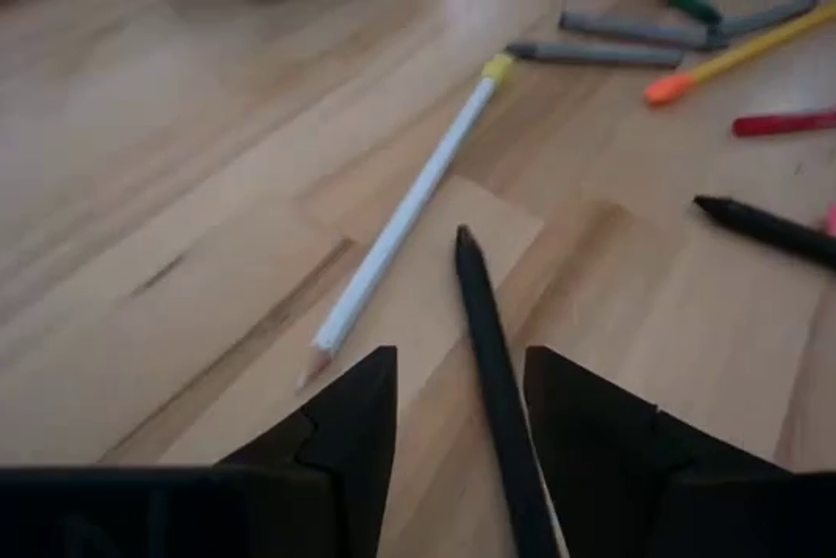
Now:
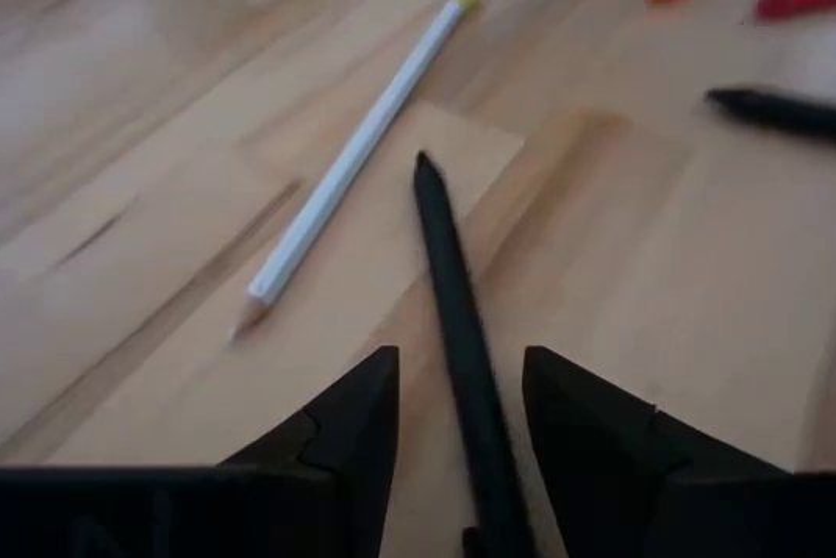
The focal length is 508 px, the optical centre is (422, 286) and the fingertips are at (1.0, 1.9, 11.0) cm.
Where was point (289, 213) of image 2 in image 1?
[346, 269]
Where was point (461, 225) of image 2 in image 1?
[496, 295]
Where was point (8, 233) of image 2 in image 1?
[78, 261]
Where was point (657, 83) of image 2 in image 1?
[653, 182]
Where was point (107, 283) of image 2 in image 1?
[177, 321]
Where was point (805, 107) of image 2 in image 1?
[772, 219]
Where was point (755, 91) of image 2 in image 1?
[734, 200]
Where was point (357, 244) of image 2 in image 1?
[405, 306]
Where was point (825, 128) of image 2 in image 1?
[785, 243]
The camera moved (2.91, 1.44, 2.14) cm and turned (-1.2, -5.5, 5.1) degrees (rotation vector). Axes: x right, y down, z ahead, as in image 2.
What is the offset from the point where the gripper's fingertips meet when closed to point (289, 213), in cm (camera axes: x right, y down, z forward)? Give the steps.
Same point in image 1: (346, 269)
Lens distortion: small
Corrected for the turn = (346, 269) rotated by (1.2, 5.5, -5.1) degrees = (394, 263)
Disparity in x = 394 - 289 = 105 px
Pixels from centre = 394 - 422 = -28 px
Depth = (focal length * move right - pixels from centre * move ahead) / disparity = (508 * 2.91 - (-28) * 2.14) / 105 = (1478.28 - (-59.92)) / 105 = 1538.2 / 105 = 14.6 cm
Right of the camera = (x - centre x) * depth / focal length = (289 - 422) * 14.6 / 508 = -3.8 cm
Down from the camera = (y - centre y) * depth / focal length = (213 - 286) * 14.6 / 508 = -2.1 cm
From the fingertips = (right, down, depth) - fingertips = (-3.8, -2.1, 14.6) - (1.0, 1.9, 11.0) = (-4.8, -4.0, 3.6) cm
Between the fingers? no
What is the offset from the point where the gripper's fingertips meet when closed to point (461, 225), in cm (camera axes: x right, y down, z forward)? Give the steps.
Same point in image 1: (496, 295)
Lens distortion: small
Corrected for the turn = (496, 295) rotated by (1.2, 5.5, -5.1) degrees = (547, 275)
Disparity in x = 547 - 461 = 86 px
Pixels from centre = 547 - 422 = 125 px
Depth = (focal length * move right - pixels from centre * move ahead) / disparity = (508 * 2.91 - 125 * 2.14) / 86 = (1478.28 - 267.5) / 86 = 1210.78 / 86 = 14.1 cm
Right of the camera = (x - centre x) * depth / focal length = (461 - 422) * 14.1 / 508 = 1.1 cm
Down from the camera = (y - centre y) * depth / focal length = (225 - 286) * 14.1 / 508 = -1.7 cm
From the fingertips = (right, down, depth) - fingertips = (1.1, -1.7, 14.1) - (1.0, 1.9, 11.0) = (0.1, -3.6, 3.1) cm
Between the fingers? no
